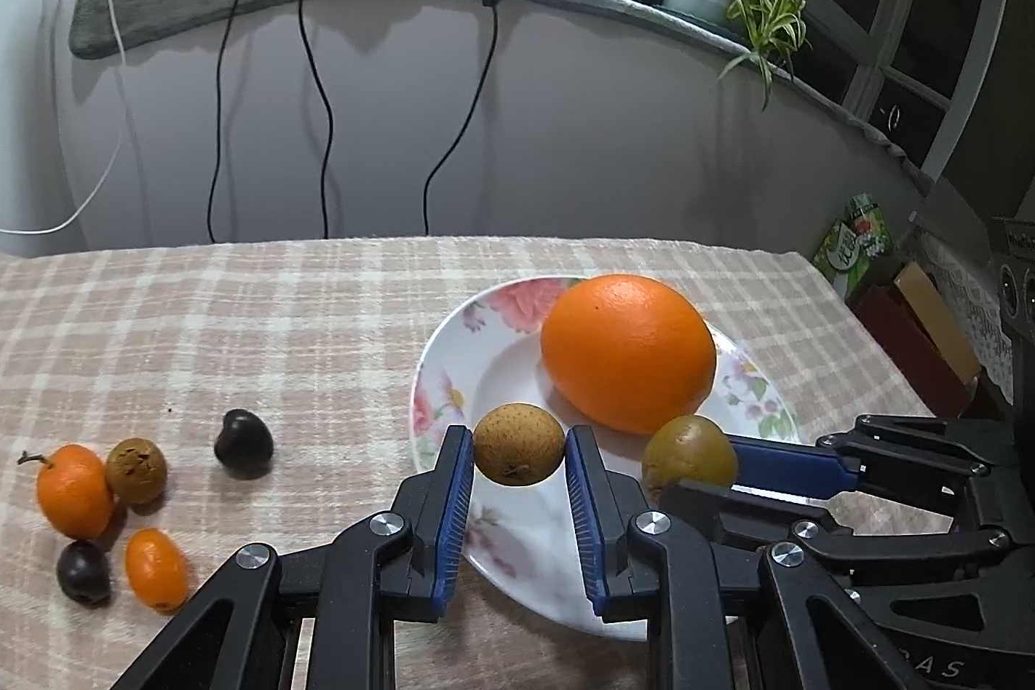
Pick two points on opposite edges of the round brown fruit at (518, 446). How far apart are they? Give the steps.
True size ≈ 2.4 cm
Edges: (518, 402), (518, 486)
Apparent size = 486 - 402 = 84 px
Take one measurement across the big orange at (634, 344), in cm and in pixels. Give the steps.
True size ≈ 6.4 cm
Edges: (575, 408), (682, 295)
Apparent size = √((682 - 575)² + (408 - 295)²) = 156 px
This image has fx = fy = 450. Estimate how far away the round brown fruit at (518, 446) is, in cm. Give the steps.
Depth = focal length × true size / apparent size = 450 × 2.4 / 84 = 12.9 cm
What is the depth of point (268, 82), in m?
0.321
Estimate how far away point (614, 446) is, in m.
0.193
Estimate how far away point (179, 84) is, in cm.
28.1
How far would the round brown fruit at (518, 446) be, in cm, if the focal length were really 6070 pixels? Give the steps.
Depth = focal length × true size / apparent size = 6070 × 2.4 / 84 = 173.4 cm
